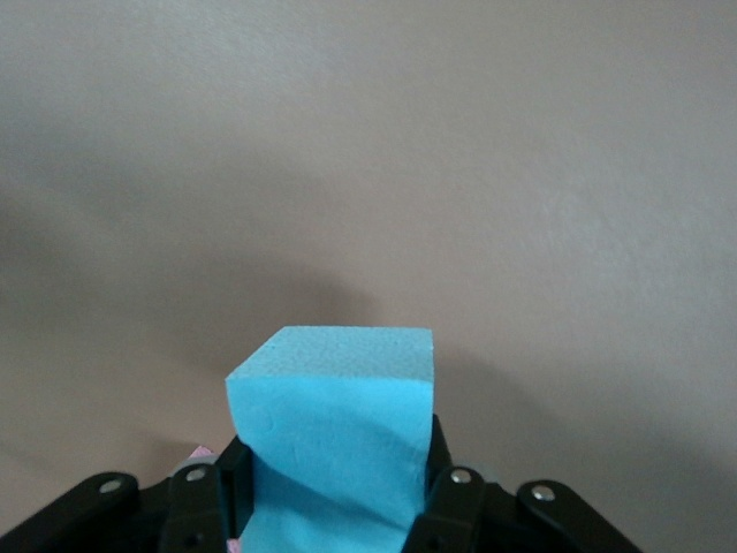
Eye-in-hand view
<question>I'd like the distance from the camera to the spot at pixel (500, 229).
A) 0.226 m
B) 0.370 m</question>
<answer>A</answer>
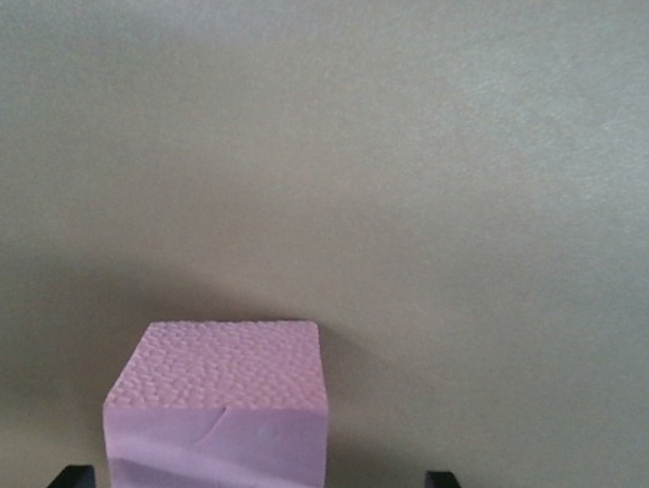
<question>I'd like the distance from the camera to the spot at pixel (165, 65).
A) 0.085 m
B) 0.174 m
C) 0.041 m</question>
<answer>B</answer>
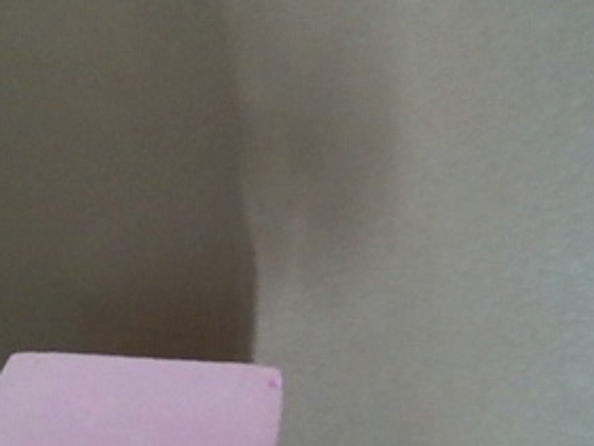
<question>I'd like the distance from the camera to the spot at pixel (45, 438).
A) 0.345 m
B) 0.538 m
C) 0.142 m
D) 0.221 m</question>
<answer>C</answer>
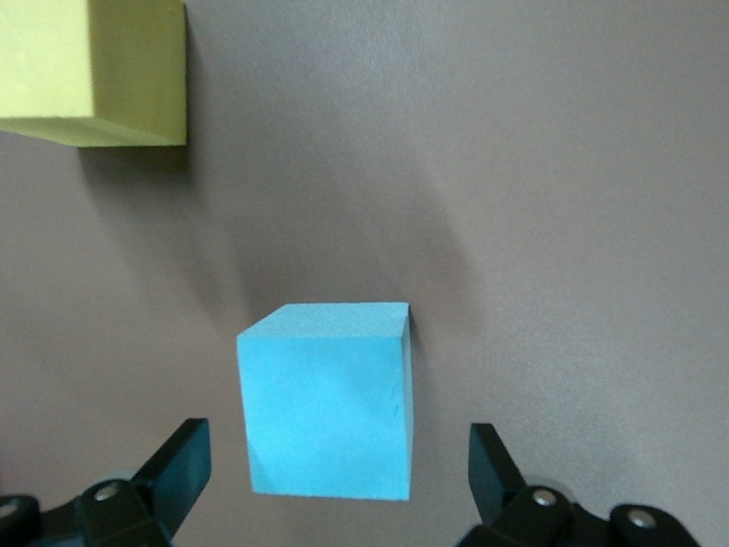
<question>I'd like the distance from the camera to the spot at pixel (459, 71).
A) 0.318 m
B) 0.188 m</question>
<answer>B</answer>
